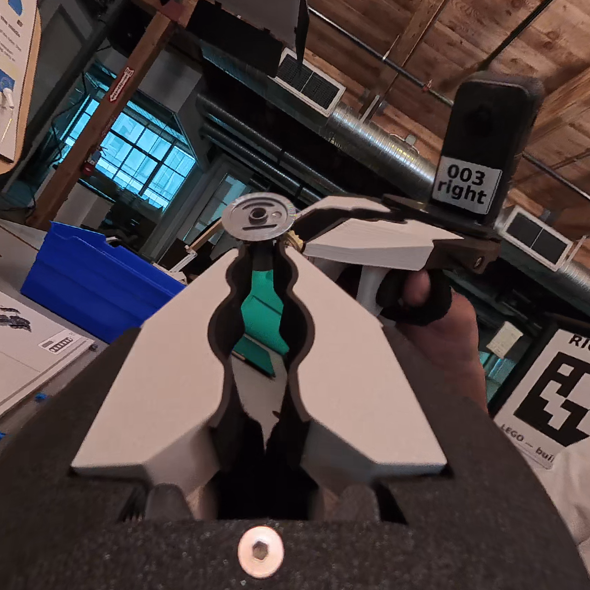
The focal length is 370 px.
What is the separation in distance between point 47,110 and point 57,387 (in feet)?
2.077

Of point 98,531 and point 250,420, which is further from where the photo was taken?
point 250,420

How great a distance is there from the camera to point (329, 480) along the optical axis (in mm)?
72

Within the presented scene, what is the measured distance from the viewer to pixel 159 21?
4.023 m

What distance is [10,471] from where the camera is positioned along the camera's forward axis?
5.9 centimetres

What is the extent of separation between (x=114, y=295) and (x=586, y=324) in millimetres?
828

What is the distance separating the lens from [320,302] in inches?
4.21

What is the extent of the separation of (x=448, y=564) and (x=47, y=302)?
53.6 centimetres

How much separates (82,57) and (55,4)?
5.087 metres

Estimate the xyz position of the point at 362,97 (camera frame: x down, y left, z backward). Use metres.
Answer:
(-2.206, -0.710, -4.236)

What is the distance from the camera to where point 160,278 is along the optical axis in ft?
2.176

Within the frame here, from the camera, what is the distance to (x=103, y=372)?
0.079 m

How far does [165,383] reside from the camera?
0.255 ft

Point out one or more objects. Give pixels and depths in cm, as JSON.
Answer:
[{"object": "grey round gear wheel", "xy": [257, 220], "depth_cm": 14.0}, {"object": "blue bin", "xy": [93, 283], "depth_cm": 46.0}]

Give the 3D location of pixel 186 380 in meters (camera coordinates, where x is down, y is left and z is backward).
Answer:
(0.019, 0.024, -0.079)

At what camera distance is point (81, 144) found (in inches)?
154.72
